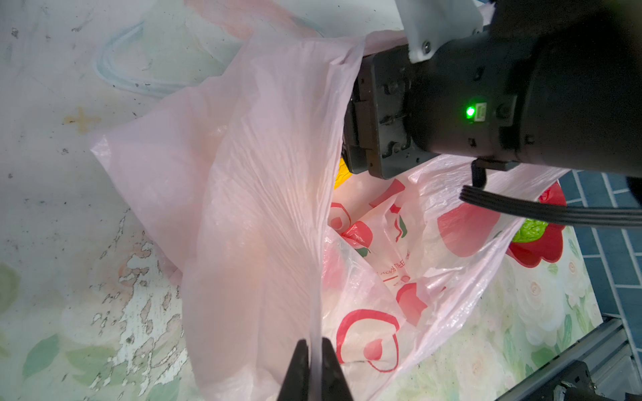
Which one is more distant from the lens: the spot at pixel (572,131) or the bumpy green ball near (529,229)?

I think the bumpy green ball near (529,229).

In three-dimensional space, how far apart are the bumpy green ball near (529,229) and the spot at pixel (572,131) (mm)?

About 347 mm apart.

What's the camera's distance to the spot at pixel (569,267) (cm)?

Approximately 47.0 cm.

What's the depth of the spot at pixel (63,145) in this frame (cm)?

That's 19.5 cm.

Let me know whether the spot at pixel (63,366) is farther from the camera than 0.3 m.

No.

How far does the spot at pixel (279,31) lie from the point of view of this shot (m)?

Maybe 0.302 m.

